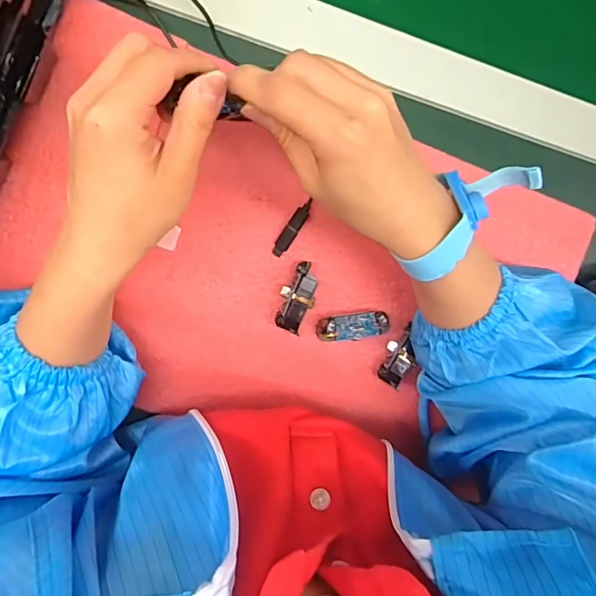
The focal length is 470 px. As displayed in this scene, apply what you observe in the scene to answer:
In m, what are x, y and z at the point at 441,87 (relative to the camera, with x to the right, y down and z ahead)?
(0.114, -0.167, 0.374)

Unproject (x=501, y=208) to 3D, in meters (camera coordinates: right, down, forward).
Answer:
(0.168, -0.074, 0.389)

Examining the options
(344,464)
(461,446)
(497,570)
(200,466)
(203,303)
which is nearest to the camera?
(497,570)

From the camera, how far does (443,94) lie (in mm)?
376

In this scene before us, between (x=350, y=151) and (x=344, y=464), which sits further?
(x=344, y=464)

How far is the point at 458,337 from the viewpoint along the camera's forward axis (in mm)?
314

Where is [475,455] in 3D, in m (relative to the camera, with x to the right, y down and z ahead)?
(0.122, 0.108, 0.326)

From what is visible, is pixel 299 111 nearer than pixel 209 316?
Yes

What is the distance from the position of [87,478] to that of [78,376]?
7.1 centimetres

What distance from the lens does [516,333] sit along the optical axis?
299 millimetres

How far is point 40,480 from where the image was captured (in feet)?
0.890

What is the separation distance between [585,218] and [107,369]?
398 millimetres

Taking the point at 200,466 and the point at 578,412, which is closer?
the point at 200,466

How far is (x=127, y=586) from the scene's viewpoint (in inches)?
7.67

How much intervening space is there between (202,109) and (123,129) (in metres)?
0.039

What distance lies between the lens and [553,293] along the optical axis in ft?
1.060

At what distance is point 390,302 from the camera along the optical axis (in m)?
0.393

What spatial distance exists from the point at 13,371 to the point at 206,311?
0.142 meters

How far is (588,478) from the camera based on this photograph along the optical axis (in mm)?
270

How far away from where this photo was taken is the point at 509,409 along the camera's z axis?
0.305 m

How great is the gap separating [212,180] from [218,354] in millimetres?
134

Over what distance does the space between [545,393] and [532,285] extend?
0.071m

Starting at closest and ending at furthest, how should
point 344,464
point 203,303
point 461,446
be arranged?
point 344,464 < point 461,446 < point 203,303
